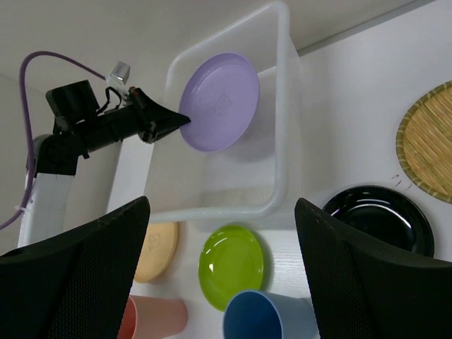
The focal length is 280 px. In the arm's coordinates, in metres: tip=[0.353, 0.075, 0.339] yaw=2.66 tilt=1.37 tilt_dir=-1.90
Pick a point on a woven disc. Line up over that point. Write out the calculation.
Woven disc: at (424, 133)
Spot straight below the gripper: (376, 262)
Offset right in the picture ≈ 0.100 m
Offset up in the picture ≈ 0.158 m
Picture right, in the arm's axes = (cos(yaw), sin(yaw)) = (cos(2.66), sin(2.66)) = (-0.886, 0.463)
Picture up, in the arm's axes = (-sin(yaw), cos(yaw)) = (-0.463, -0.886)
Move = offset right × picture right + offset up × picture up = 0.100 × (-0.886, 0.463) + 0.158 × (-0.463, -0.886) = (-0.162, -0.094) m
Goal = tip + move = (0.353, 0.075) + (-0.162, -0.094) = (0.191, -0.019) m
Length of the move = √((-0.162)² + (-0.094)²) = 0.187 m
Lined up to begin with (within 0.02 m)? 0.187 ≥ 0.02, so no
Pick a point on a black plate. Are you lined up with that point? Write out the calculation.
Black plate: at (380, 212)
Spot straight below the gripper: (376, 262)
Offset right in the picture ≈ 0.021 m
Offset up in the picture ≈ 0.063 m
Picture right, in the arm's axes = (cos(yaw), sin(yaw)) = (cos(2.66), sin(2.66)) = (-0.886, 0.463)
Picture up, in the arm's axes = (-sin(yaw), cos(yaw)) = (-0.463, -0.886)
Move = offset right × picture right + offset up × picture up = 0.021 × (-0.886, 0.463) + 0.063 × (-0.463, -0.886) = (-0.048, -0.046) m
Goal = tip + move = (0.353, 0.075) + (-0.048, -0.046) = (0.305, 0.029) m
Length of the move = √((-0.048)² + (-0.046)²) = 0.066 m
Lined up (within 0.02 m)? 0.066 ≥ 0.02, so no
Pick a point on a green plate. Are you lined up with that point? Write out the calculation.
Green plate: at (231, 260)
Spot straight below the gripper: (376, 262)
Offset right in the picture ≈ -0.245 m
Offset up in the picture ≈ 0.020 m
Picture right, in the arm's axes = (cos(yaw), sin(yaw)) = (cos(2.66), sin(2.66)) = (-0.886, 0.463)
Picture up, in the arm's axes = (-sin(yaw), cos(yaw)) = (-0.463, -0.886)
Move = offset right × picture right + offset up × picture up = -0.245 × (-0.886, 0.463) + 0.020 × (-0.463, -0.886) = (0.208, -0.131) m
Goal = tip + move = (0.353, 0.075) + (0.208, -0.131) = (0.561, -0.056) m
Length of the move = √(0.208² + (-0.131)²) = 0.246 m
Lined up (within 0.02 m)? 0.246 ≥ 0.02, so no
